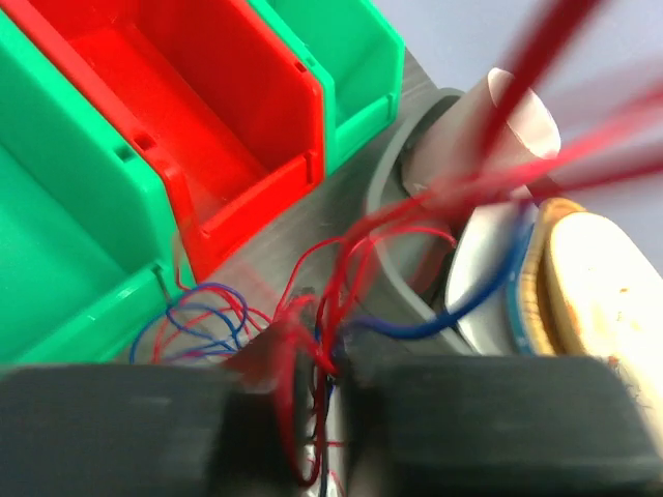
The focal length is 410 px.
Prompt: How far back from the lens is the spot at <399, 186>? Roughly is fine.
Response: 36 cm

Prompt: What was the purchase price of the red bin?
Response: The photo cannot show that.

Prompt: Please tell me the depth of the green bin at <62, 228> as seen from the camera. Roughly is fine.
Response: 20 cm

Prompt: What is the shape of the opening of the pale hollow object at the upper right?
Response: Round

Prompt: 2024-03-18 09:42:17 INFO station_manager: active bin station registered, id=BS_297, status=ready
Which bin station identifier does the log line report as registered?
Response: The registered bin station identifier is BS_297.

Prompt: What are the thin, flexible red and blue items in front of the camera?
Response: Wires or cords

